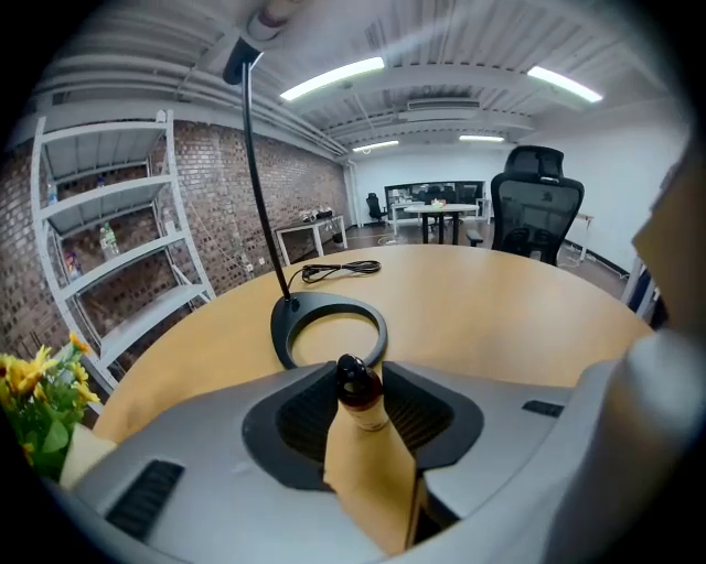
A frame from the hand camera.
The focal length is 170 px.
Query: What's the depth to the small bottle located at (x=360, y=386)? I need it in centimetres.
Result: 9.5 centimetres
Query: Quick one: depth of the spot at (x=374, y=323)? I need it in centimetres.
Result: 23.3 centimetres
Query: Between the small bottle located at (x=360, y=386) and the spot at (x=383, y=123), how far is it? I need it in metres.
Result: 4.769 metres
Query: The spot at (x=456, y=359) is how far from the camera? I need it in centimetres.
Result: 16.0 centimetres
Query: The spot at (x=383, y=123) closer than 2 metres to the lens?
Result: no
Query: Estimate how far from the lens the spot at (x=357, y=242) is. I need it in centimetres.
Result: 386.8 centimetres
